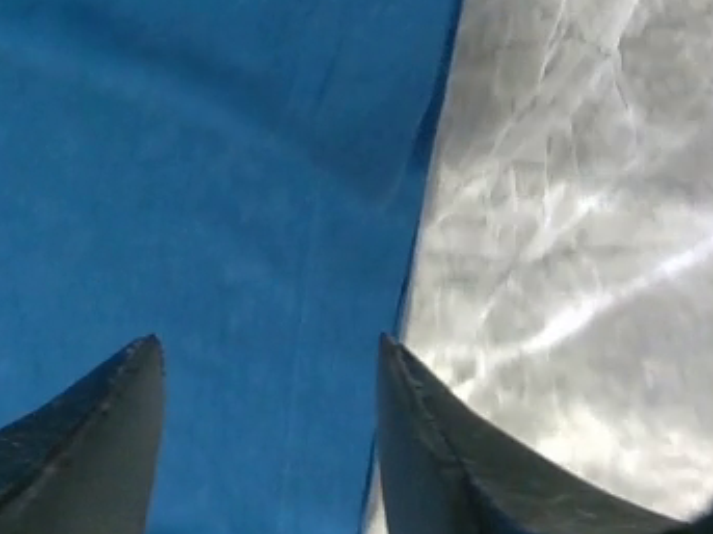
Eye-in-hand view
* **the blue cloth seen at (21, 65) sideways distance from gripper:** Left 61 mm.
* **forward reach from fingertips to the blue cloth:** 79 mm.
